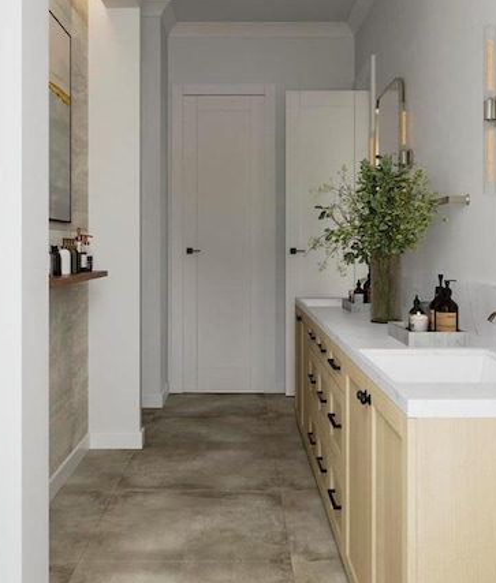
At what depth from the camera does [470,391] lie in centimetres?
178

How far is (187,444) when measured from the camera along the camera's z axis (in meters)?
4.67

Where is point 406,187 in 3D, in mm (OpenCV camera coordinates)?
(686, -450, 3459)

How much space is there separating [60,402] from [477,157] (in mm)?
2261

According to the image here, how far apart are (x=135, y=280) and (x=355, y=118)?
2311 mm

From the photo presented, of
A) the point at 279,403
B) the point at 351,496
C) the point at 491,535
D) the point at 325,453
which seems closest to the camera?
the point at 491,535

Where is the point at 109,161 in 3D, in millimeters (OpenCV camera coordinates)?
(-792, -745, 4562)

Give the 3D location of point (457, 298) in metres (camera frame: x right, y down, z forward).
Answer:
(0.85, 0.03, 3.26)

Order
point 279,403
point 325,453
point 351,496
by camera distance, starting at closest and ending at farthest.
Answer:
point 351,496 → point 325,453 → point 279,403

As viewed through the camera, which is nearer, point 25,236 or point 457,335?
point 25,236

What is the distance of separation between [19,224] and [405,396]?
1071 mm

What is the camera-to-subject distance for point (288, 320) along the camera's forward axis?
5.91 meters

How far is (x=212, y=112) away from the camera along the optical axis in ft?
20.3

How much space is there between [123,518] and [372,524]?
153cm

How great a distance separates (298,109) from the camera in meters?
5.91

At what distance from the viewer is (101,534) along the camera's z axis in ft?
10.5

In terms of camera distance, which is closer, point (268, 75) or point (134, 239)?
point (134, 239)

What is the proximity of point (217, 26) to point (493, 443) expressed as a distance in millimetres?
5072

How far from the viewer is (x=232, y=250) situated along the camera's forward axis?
6.22 m

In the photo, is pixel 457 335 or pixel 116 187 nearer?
pixel 457 335

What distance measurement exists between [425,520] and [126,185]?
3.26m

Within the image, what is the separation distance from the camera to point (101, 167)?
4.57 metres

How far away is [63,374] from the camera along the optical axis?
4.00 metres
